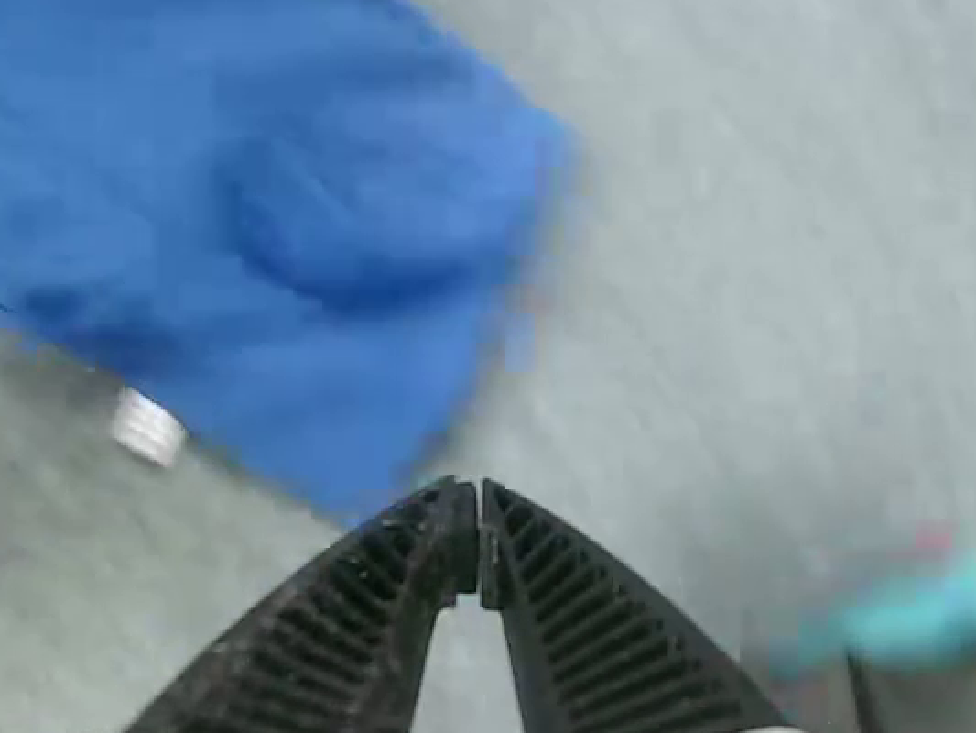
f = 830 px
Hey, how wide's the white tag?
0.015 m.
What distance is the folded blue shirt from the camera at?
0.250 m.
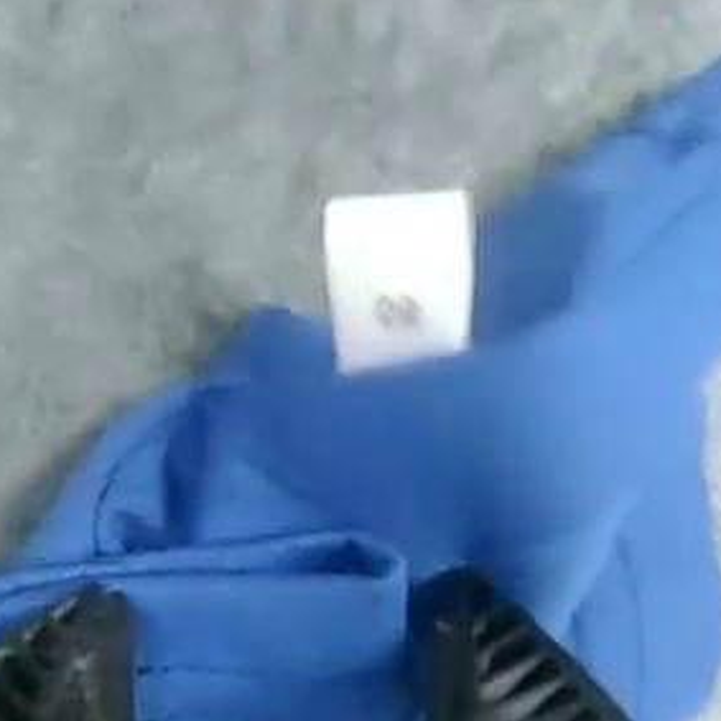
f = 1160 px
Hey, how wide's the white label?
0.017 m.
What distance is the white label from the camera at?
0.136 m.
